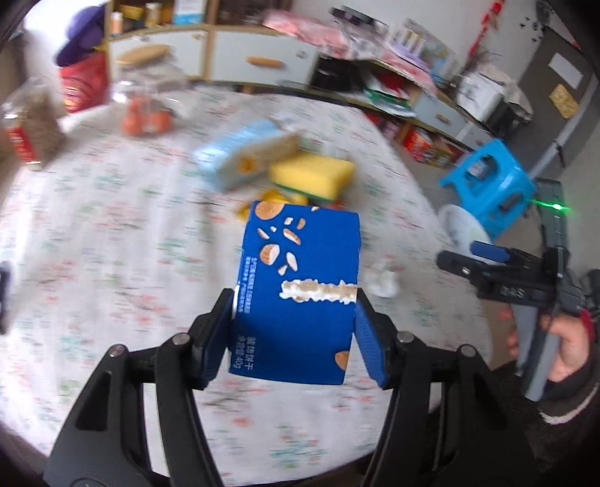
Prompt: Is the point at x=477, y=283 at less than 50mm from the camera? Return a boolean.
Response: False

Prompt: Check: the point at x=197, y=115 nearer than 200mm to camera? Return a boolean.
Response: False

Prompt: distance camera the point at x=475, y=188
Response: 1054mm.

